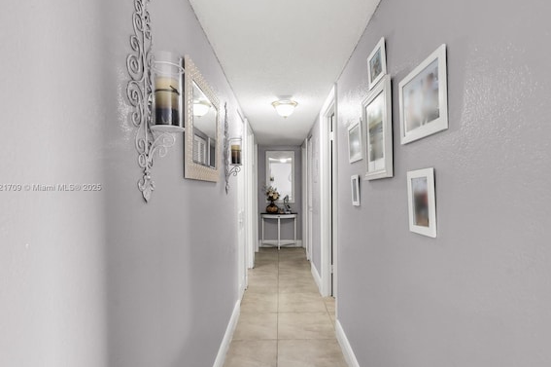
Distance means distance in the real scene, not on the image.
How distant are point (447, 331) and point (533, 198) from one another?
0.58 m

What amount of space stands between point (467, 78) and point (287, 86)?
2.40 m

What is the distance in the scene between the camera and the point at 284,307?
12.2 ft

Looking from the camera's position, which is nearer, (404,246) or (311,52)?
(404,246)

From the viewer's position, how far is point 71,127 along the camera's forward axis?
80cm

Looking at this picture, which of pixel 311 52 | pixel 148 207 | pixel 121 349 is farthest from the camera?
pixel 311 52

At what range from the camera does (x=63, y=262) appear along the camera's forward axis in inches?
30.3

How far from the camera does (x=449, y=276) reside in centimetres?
106

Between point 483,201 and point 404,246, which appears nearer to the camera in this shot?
point 483,201

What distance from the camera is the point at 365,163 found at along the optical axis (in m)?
1.96

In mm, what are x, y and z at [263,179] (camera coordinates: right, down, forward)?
(-244, -83, 7433)

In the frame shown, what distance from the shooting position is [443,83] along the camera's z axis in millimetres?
1062

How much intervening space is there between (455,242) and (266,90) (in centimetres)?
263

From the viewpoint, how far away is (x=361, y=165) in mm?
2223

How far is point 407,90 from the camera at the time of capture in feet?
4.40

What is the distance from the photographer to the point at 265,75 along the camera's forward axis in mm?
2937

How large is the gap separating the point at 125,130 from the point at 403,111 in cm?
104

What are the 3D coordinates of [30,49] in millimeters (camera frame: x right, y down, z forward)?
(-469, -257, 681)

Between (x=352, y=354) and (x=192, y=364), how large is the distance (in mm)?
1177

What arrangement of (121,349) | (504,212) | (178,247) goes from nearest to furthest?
(504,212), (121,349), (178,247)

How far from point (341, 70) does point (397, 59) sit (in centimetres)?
136

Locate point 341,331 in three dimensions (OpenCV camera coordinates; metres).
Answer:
(0.55, 1.22, 2.81)

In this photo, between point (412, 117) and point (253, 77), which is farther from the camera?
point (253, 77)
